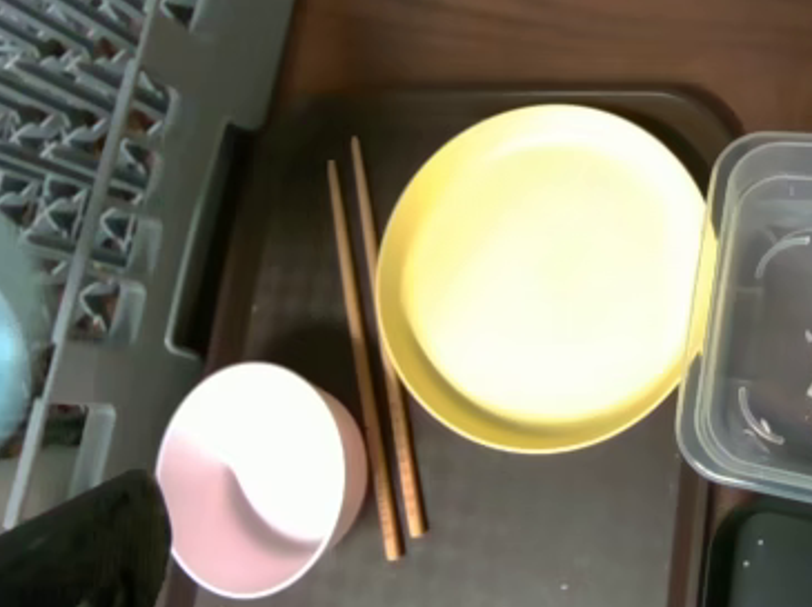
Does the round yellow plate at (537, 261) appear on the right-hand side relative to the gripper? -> yes
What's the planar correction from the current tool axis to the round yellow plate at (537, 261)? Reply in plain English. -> Aligning the claw with the round yellow plate at (537, 261) in the gripper's own frame takes 11 mm to the right and 89 mm down.
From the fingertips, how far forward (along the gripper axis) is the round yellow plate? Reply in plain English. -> To be level with the round yellow plate, the gripper must still advance 295 mm.
